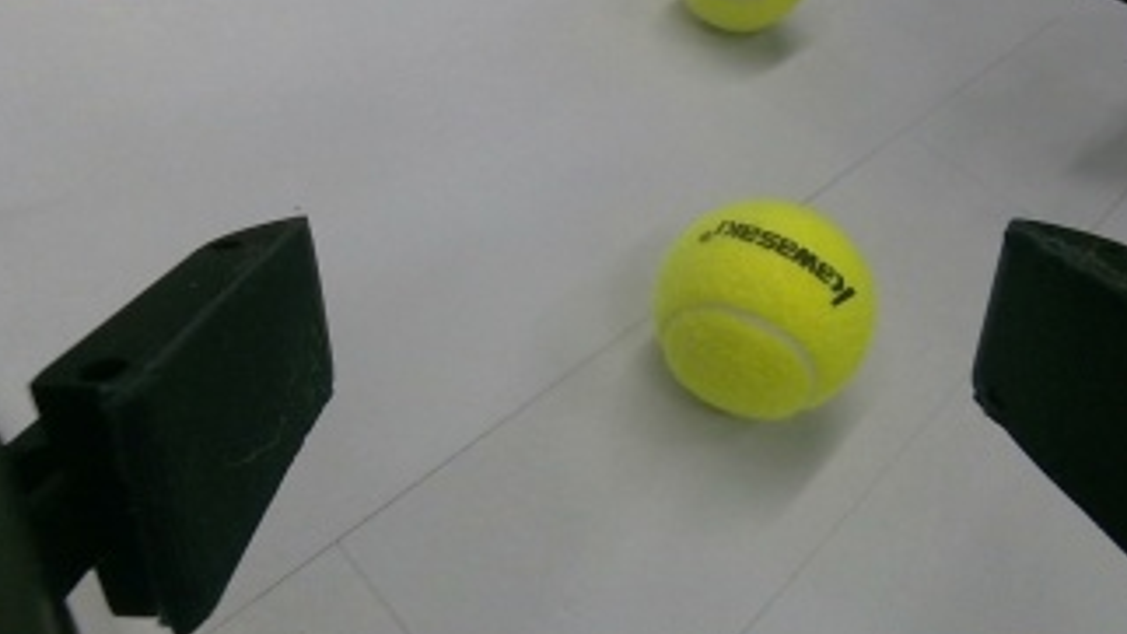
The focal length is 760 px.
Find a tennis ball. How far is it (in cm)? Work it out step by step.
Position in the image: (768, 302)
Edge pixels: (656, 309), (873, 309)
Apparent size = 873 - 656 = 217 px
True size ~ 6.1 cm
Depth = focal length * true size / apparent size = 760 * 6.1 / 217 = 21.4 cm
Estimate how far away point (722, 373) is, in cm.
21.3
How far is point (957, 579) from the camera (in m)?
0.222
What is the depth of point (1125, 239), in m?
0.337
